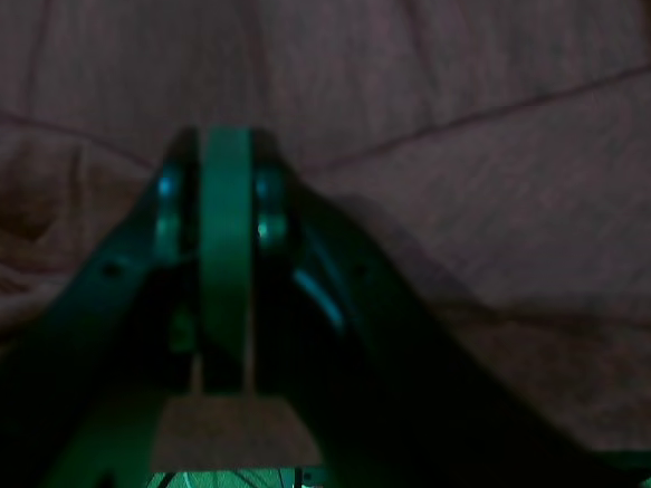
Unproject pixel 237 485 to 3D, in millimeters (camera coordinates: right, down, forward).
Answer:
(-150, 401, 1022)

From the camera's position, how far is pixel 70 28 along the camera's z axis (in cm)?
18.5

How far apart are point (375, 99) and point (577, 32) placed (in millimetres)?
49

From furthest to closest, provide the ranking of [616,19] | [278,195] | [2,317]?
[2,317], [616,19], [278,195]

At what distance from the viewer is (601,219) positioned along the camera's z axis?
15.4cm

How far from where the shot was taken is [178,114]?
181 mm

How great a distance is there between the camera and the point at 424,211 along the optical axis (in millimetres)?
163

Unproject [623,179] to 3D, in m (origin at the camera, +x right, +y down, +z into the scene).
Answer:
(0.068, -0.015, 0.152)

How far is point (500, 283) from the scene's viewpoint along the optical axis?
159 millimetres

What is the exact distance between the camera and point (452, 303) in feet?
0.53

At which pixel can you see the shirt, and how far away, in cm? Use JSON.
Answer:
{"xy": [414, 21], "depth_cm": 16.2}

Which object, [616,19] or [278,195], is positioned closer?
[278,195]

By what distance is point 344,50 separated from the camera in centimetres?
16.7

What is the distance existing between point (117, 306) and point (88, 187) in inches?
5.10

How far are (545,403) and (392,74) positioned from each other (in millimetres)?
92

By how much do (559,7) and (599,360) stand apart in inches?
3.34

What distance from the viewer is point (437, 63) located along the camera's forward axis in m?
0.16

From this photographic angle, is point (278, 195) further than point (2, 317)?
No
